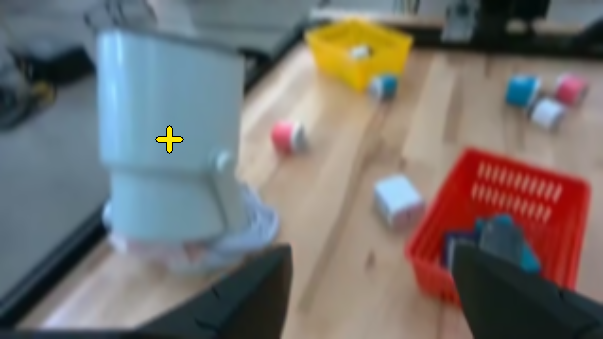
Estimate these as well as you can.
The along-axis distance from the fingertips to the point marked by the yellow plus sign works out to 147 millimeters.
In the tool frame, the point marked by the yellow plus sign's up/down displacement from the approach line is 9 millimeters up.
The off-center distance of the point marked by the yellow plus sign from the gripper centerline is 135 millimeters to the left.
